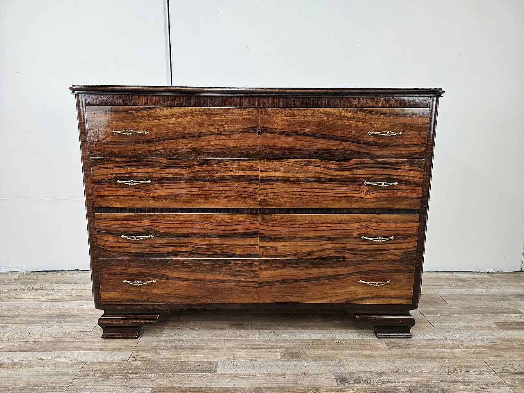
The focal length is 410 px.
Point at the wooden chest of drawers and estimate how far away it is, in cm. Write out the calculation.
Location: (256, 200)
Edges: (86, 198), (427, 200)
Span in pixels = √((427 − 86)² + (200 − 198)²) = 341 px
Real span ≈ 120.5 cm
Distance from the camera = focal length × real span / span in pixels = 410 × 120.5 / 341 = 144.9 cm
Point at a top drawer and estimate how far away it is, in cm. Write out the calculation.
Location: (245, 129)
Edges: (88, 132), (426, 132)
Span in pixels = 426 − 88 = 338 px
Real span ≈ 116.6 cm
Distance from the camera = focal length × real span / span in pixels = 410 × 116.6 / 338 = 141.4 cm
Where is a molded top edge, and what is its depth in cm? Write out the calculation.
Location: (258, 92)
Edges: (72, 89), (443, 92)
Span in pixels = √((443 − 72)² + (92 − 89)²) = 371 px
Real span ≈ 125.6 cm
Distance from the camera = focal length × real span / span in pixels = 410 × 125.6 / 371 = 138.8 cm
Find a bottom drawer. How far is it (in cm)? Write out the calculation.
Location: (253, 282)
Edges: (101, 280), (413, 280)
Span in pixels = 413 − 101 = 312 px
Real span ≈ 114.5 cm
Distance from the camera = focal length × real span / span in pixels = 410 × 114.5 / 312 = 150.5 cm
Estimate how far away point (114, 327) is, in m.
1.526
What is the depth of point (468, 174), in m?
2.098
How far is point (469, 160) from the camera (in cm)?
208.3
